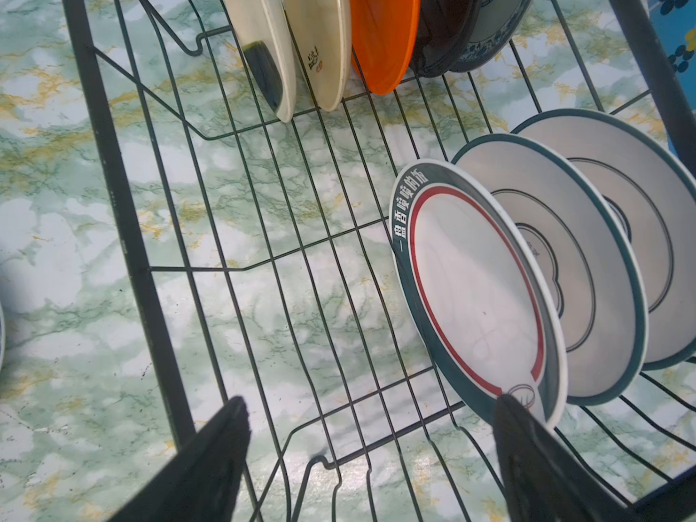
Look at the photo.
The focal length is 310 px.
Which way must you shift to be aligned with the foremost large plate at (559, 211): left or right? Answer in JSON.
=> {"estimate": "right"}
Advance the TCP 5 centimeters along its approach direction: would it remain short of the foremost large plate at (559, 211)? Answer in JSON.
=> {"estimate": true}
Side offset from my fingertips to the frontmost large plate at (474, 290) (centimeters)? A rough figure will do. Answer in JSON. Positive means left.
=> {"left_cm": -7}
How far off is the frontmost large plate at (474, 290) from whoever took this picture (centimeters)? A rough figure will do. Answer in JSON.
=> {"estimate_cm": 21}
